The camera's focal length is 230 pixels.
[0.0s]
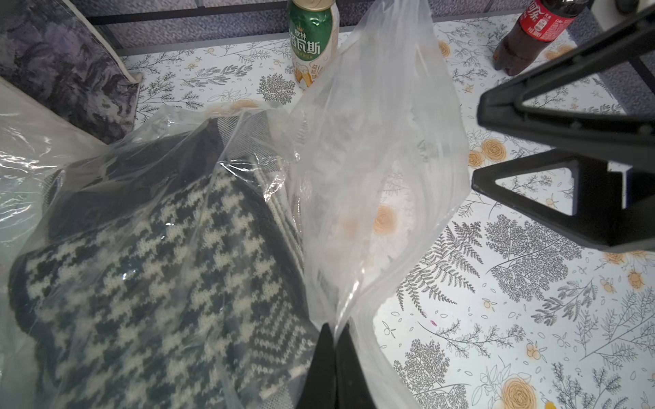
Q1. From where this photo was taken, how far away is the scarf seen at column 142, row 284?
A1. 17.7 cm.

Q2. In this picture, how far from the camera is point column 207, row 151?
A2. 22.4 cm.

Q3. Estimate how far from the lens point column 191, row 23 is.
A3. 38.1 cm.

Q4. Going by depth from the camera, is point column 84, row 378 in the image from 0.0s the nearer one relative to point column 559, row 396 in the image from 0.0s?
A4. Yes.

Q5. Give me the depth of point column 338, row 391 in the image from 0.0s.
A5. 6.4 cm.

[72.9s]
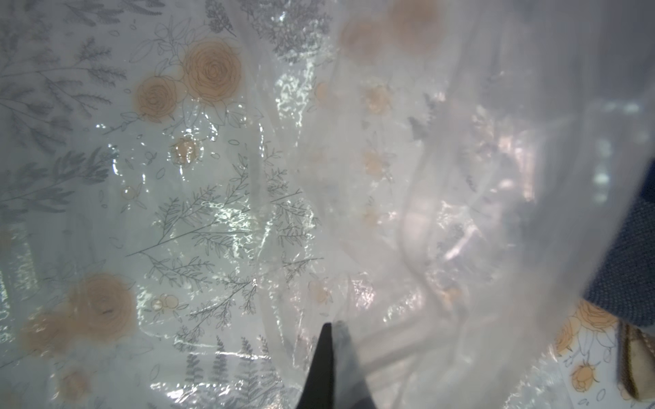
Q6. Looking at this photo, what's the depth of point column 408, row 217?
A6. 16.8 cm.

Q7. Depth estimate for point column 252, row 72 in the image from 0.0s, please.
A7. 36.8 cm.

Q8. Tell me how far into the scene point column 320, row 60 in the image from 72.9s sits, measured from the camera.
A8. 16.2 cm.

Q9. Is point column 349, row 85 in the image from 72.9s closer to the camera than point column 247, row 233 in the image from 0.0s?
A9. Yes.

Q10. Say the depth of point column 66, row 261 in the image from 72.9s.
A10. 16.1 cm.

